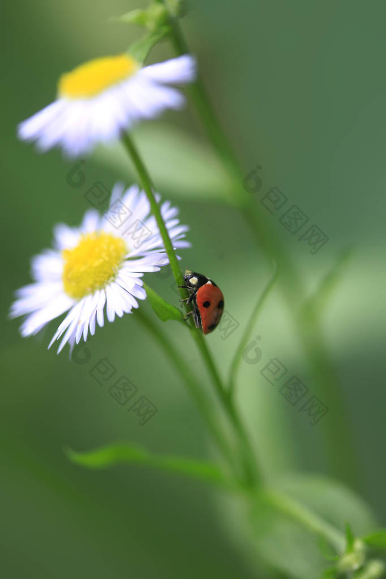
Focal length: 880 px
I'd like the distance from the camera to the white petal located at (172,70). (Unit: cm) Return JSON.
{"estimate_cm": 8.8}

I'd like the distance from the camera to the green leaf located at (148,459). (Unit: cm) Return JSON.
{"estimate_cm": 10.4}

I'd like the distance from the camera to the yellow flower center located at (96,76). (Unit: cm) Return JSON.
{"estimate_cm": 9.0}

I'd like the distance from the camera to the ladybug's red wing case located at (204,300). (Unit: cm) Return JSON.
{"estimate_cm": 10.0}

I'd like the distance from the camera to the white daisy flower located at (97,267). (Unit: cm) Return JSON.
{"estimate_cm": 10.1}

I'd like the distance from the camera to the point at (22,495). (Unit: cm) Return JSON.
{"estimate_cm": 14.5}

